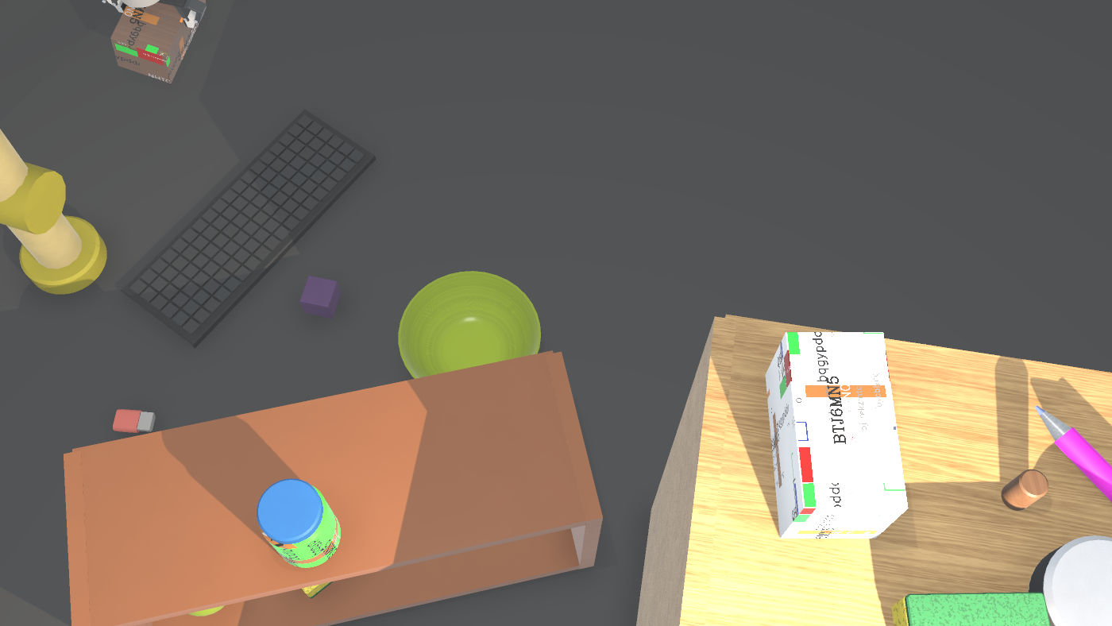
- Work out how far the box at (834, 436) is from the camera's viewpoint. Report lengths in feet. Answer in JSON.
- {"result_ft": 2.5}
- Need depth of the bowl at (467, 324) from the camera. Report lengths in feet. Answer in JSON.
- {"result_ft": 4.8}
- How much is the distance from the cube at (320, 296) to the plug at (133, 421), in feet? Answer in JSON.
- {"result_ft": 0.9}
- distance camera the point at (496, 561)
Report lengths in feet. Answer in JSON.
- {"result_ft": 4.4}
- Could you work out the distance between the box at (834, 436) and the bowl at (467, 324), in feet? Answer in JSON.
- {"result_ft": 2.6}
- Which object has the greater depth, the point at (527, 127) or the point at (16, 233)? Answer in JSON.
- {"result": "point at (527, 127)"}
- Looking at this photo, what's the depth of the cube at (320, 296), in feet? Answer in JSON.
- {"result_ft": 4.8}
